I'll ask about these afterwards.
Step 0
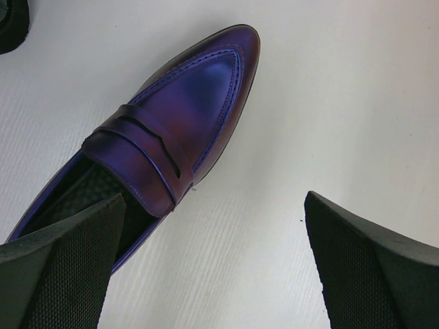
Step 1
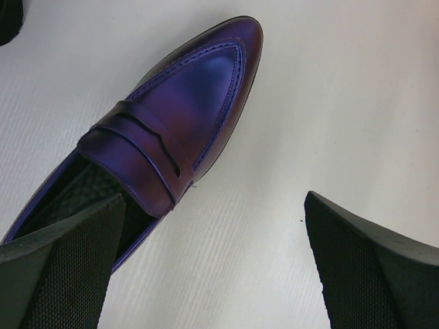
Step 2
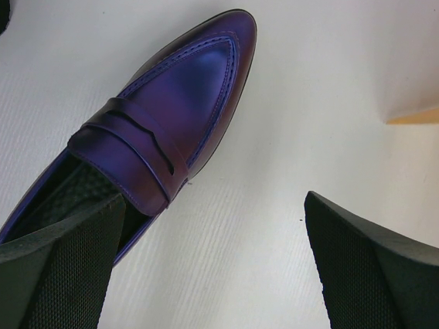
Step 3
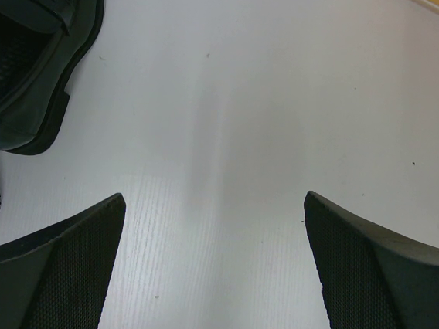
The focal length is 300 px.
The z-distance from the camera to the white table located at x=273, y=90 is 377 millimeters.
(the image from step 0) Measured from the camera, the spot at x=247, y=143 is 325 millimeters away.
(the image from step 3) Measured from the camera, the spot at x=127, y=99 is 362 millimeters away.
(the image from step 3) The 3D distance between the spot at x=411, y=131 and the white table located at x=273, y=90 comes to 187 millimeters.
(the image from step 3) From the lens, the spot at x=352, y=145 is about 382 millimeters away.
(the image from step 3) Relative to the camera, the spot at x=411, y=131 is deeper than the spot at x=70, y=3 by 76 millimeters.
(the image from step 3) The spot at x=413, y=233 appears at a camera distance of 383 millimeters.
